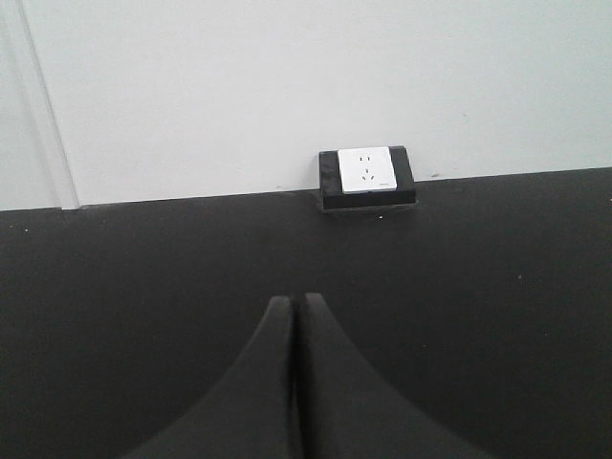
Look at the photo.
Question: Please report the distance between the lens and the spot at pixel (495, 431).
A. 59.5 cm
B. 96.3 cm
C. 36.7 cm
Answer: C

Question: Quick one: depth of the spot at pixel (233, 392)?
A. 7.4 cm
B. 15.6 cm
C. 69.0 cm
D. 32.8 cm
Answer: A

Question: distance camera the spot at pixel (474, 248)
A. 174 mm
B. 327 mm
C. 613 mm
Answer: C

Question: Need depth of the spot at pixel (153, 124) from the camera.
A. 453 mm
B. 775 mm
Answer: B

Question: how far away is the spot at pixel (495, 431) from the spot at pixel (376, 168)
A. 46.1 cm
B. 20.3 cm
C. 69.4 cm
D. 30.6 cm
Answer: A

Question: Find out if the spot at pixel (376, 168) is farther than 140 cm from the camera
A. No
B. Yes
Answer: A

